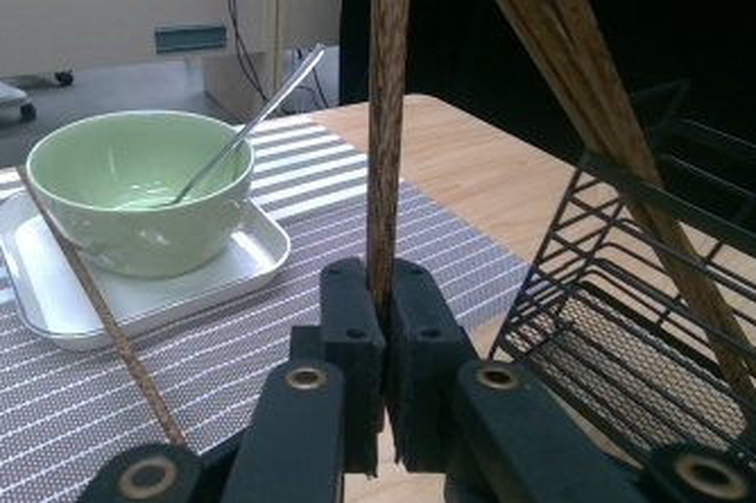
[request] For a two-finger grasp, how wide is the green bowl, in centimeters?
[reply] About 10.0 cm
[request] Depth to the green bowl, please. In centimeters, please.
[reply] About 31.1 cm
